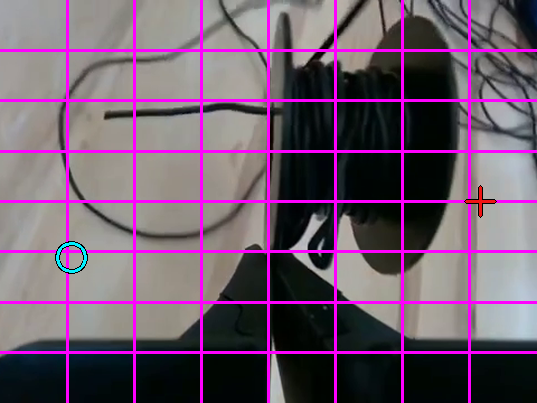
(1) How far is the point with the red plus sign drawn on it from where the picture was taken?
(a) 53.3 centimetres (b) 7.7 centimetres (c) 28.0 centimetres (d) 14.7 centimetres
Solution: c
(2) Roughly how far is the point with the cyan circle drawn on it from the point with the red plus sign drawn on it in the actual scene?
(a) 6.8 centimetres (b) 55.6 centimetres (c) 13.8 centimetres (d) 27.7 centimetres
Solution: d
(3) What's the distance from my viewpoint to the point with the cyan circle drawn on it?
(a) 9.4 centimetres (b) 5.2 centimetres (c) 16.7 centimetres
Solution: c
